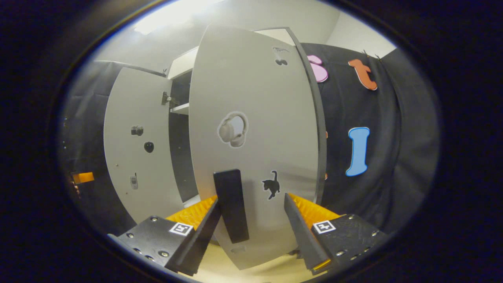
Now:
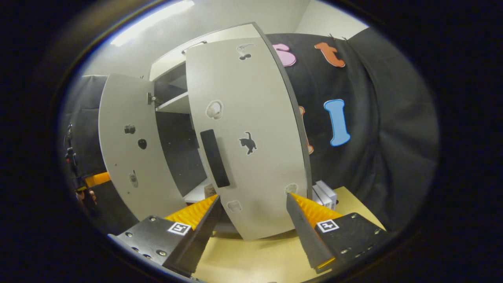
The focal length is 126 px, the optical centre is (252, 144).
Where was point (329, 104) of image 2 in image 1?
[354, 132]
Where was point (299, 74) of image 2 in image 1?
[329, 94]
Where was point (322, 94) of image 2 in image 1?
[349, 119]
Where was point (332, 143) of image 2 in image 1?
[347, 173]
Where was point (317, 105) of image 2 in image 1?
[341, 131]
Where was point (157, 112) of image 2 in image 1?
[171, 113]
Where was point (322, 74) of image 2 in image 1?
[352, 96]
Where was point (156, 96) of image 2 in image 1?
[172, 97]
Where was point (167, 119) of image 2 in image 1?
[182, 121]
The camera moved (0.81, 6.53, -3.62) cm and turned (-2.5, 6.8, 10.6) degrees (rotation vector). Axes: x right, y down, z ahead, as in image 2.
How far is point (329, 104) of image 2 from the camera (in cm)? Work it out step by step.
Match in image 1: (354, 132)
Lens distortion: too large to triangulate
Depth ≈ 58.8 cm
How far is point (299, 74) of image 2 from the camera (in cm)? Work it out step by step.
Match in image 1: (329, 94)
Lens distortion: too large to triangulate
Depth ≈ 58.3 cm
